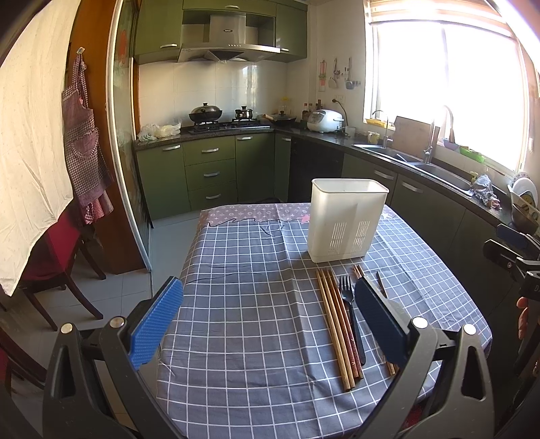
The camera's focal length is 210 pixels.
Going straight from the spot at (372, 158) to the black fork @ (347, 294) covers 91.4 cm.
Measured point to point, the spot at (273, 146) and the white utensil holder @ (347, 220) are 170.4 cm apart.
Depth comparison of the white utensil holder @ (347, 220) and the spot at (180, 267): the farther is the spot at (180, 267).
